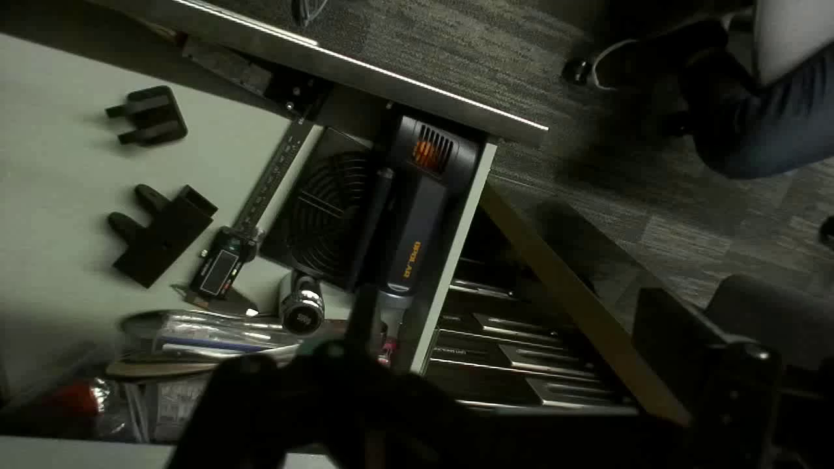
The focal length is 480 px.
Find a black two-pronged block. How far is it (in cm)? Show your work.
Position in the image: (163, 238)
Opposite edges: (114, 268), (190, 187)
Apparent span = sqrt((190 - 114)**2 + (268 - 187)**2) = 111 px
Actual span ~ 8.5 cm
Distance = focal length * actual span / apparent span = 480 * 8.5 / 111 = 36.8 cm
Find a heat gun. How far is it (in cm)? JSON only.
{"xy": [417, 228], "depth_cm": 40.1}
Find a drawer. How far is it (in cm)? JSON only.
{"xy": [58, 169], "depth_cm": 36.2}
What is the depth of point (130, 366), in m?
0.377
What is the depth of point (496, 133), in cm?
37.6
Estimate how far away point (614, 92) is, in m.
1.462
